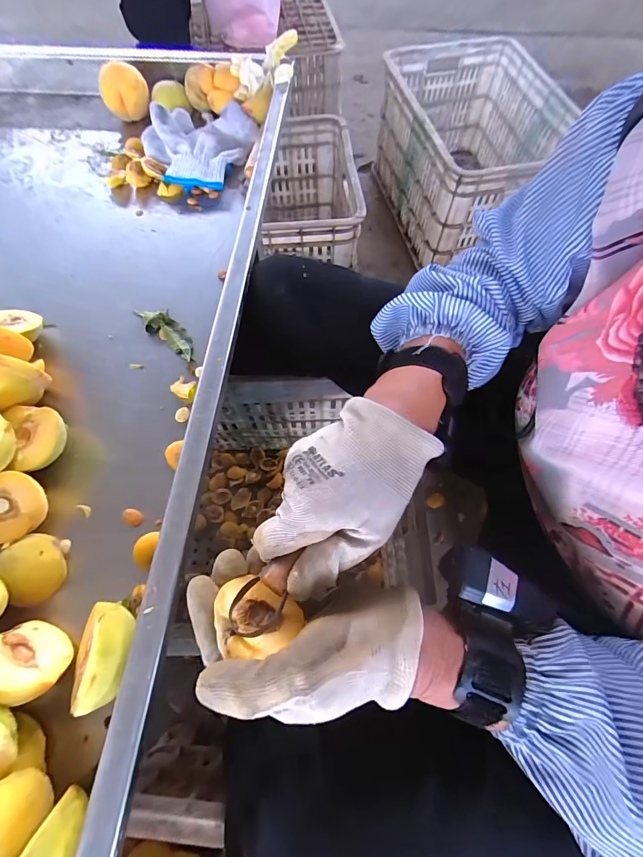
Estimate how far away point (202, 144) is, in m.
0.52
